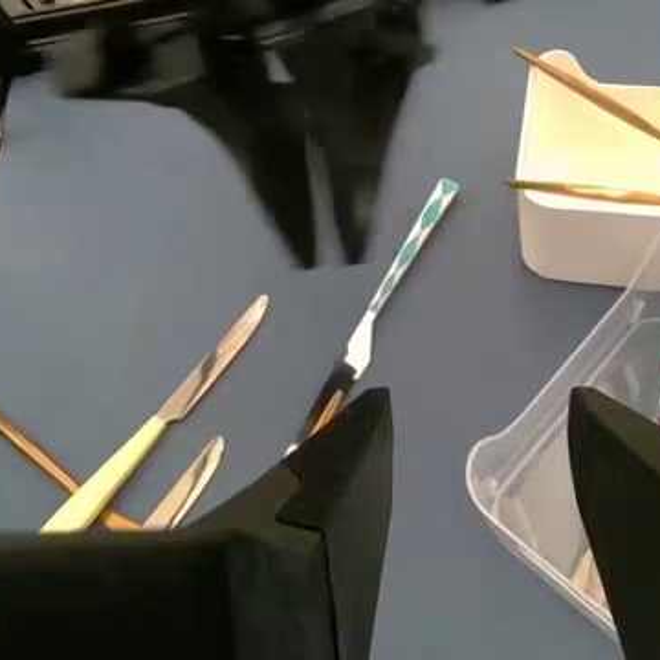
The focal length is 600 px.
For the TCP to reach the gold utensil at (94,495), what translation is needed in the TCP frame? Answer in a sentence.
7.9 inches to the left, 6.1 inches down and 7.5 inches forward to get there.
